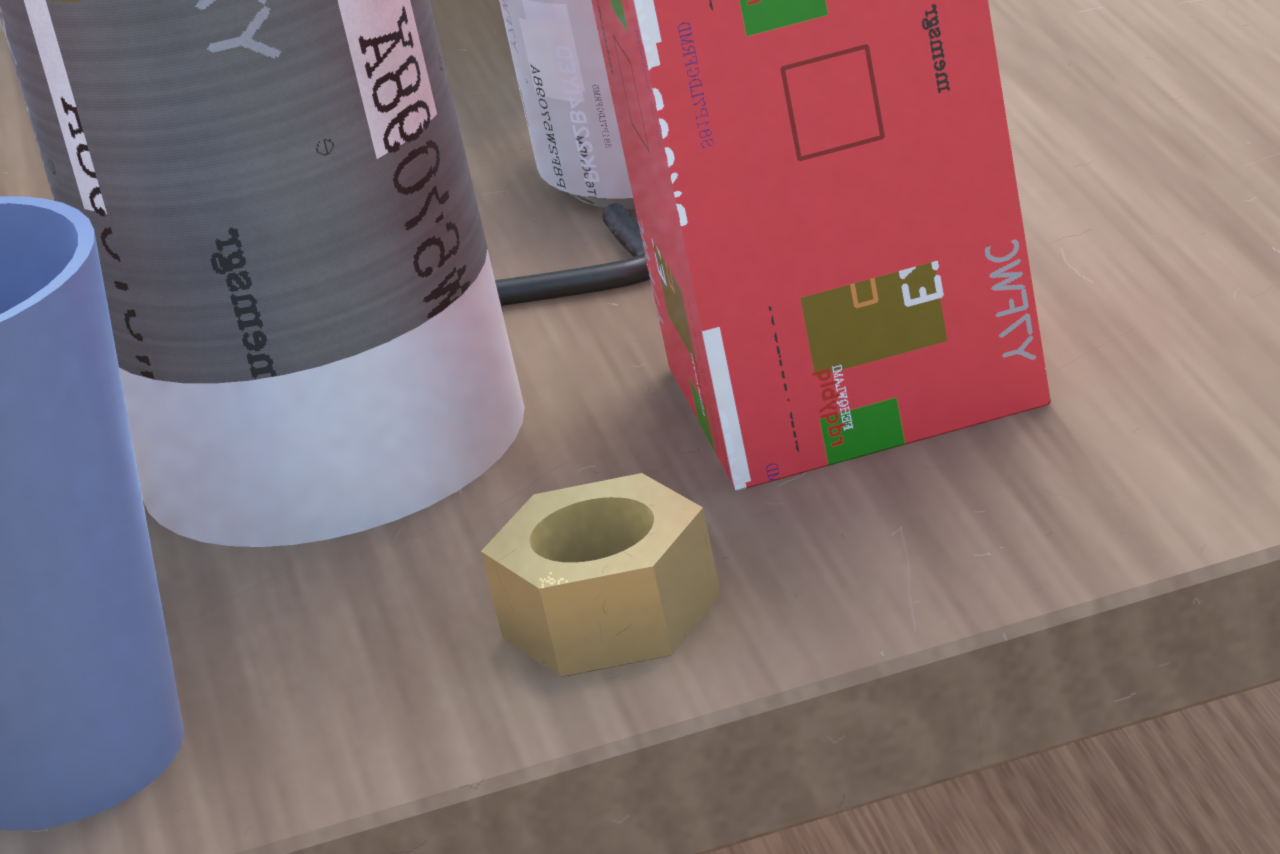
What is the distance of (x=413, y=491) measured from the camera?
0.752 meters

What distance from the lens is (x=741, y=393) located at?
0.724 meters

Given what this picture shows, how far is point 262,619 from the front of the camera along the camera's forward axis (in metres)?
0.725

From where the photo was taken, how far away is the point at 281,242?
0.719 meters

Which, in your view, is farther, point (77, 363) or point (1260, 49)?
point (1260, 49)

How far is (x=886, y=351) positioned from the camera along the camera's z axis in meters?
0.727

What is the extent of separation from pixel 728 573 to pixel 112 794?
0.130 metres

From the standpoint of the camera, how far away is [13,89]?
3.406ft

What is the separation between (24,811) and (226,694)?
0.052 meters

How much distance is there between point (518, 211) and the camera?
34.89 inches

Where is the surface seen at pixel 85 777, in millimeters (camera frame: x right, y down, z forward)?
(-105, 66, 666)

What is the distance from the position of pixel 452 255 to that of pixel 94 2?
97 mm

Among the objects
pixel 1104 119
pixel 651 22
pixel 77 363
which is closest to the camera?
pixel 77 363

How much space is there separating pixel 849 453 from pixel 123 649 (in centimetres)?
16.3

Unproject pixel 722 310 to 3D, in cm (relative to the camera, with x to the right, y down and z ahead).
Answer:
(1.7, -2.4, 71.5)

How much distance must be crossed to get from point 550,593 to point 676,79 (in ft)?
0.344

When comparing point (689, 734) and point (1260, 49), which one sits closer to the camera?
point (689, 734)

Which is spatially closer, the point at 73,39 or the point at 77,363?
the point at 77,363

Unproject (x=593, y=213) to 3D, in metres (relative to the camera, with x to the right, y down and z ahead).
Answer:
(-0.012, -0.053, 0.876)

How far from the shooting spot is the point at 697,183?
2.304 feet

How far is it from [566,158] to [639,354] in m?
0.087

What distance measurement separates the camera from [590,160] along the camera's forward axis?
2.835 ft

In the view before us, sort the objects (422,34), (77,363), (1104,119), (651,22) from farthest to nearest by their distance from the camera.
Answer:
1. (1104,119)
2. (422,34)
3. (651,22)
4. (77,363)
